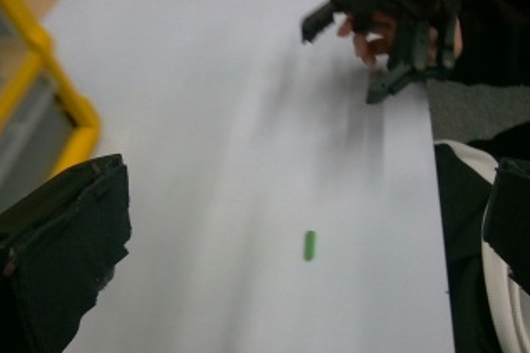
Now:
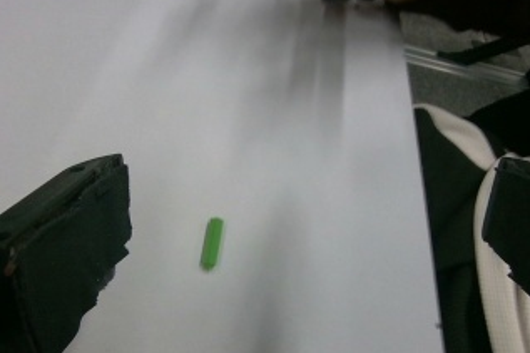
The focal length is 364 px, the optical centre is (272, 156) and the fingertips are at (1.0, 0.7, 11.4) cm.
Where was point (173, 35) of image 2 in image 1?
[268, 110]
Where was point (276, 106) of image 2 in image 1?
[338, 155]
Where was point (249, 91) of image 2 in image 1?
[321, 145]
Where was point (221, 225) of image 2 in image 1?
[314, 235]
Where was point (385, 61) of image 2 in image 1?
[413, 113]
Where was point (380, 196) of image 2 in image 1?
[410, 213]
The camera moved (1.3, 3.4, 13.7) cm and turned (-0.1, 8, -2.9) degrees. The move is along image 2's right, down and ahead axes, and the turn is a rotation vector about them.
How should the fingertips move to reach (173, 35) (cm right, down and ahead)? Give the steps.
In image 1: (268, 110)
Lens distortion: small
With the camera's turn undone = (268, 110) rotated by (0.1, -8, 2.9) degrees = (219, 107)
Disparity in y = 107 - 35 = 72 px
Pixels from centre = 107 - 156 = -49 px
Depth = (focal length · move down - pixels from centre · move ahead) / disparity = (364 · 3.4 - (-49) · 13.7) / 72 = (1237.6 - (-671.3)) / 72 = 1908.9 / 72 = 26.5 cm
Right of the camera = (x - centre x) · depth / focal length = (173 - 272) · 26.5 / 364 = -7.2 cm
Down from the camera = (y - centre y) · depth / focal length = (35 - 156) · 26.5 / 364 = -8.8 cm
Offset = (right, down, depth) - fingertips = (-7.2, -8.8, 26.5) - (1.0, 0.7, 11.4) = (-8.2, -9.5, 15.1) cm
Between the fingers? no
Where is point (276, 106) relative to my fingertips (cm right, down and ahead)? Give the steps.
In image 1: (338, 155)
Lens distortion: small
With the camera's turn undone = (338, 155) rotated by (0.1, -8, 2.9) degrees = (286, 156)
Disparity in y = 156 - 106 = 50 px
Pixels from centre = 156 - 156 = 0 px
Depth = (focal length · move down - pixels from centre · move ahead) / disparity = (364 · 3.4 - 0 · 13.7) / 50 = (1237.6 - 0) / 50 = 1237.6 / 50 = 24.8 cm
Right of the camera = (x - centre x) · depth / focal length = (276 - 272) · 24.8 / 364 = 0.3 cm
Down from the camera = (y - centre y) · depth / focal length = (106 - 156) · 24.8 / 364 = -3.4 cm
Offset = (right, down, depth) - fingertips = (0.3, -3.4, 24.8) - (1.0, 0.7, 11.4) = (-0.7, -4.1, 13.4) cm
Between the fingers? no
